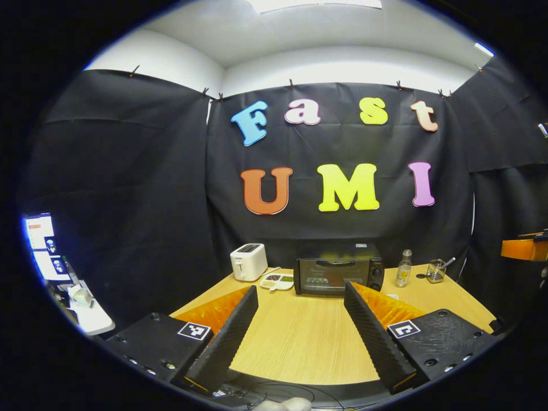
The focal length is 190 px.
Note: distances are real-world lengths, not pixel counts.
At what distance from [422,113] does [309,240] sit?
1.17m

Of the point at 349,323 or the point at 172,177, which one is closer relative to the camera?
the point at 349,323

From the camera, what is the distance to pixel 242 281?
2.566 feet

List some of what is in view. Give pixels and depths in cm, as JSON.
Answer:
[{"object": "white toaster", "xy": [249, 262], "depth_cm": 76.2}, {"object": "electric oven", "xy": [338, 276], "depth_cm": 56.5}, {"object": "small snack plate", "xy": [277, 281], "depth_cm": 74.3}]

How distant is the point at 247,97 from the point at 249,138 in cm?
39.6

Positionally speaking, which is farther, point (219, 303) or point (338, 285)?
point (338, 285)

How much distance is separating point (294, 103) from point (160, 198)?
3.251 feet

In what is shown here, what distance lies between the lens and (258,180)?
1.03 metres

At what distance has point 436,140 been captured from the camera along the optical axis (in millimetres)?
688

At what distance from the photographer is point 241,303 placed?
109 millimetres

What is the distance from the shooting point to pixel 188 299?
33.64 inches

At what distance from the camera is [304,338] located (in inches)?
14.69

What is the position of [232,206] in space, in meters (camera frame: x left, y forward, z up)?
(0.243, 1.046, -0.009)

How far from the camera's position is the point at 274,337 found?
0.39 m

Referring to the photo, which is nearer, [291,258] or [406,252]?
[406,252]

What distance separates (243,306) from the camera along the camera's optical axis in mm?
108

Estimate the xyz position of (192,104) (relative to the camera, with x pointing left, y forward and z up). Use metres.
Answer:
(0.566, 0.932, 0.736)

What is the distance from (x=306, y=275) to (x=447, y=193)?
3.142ft
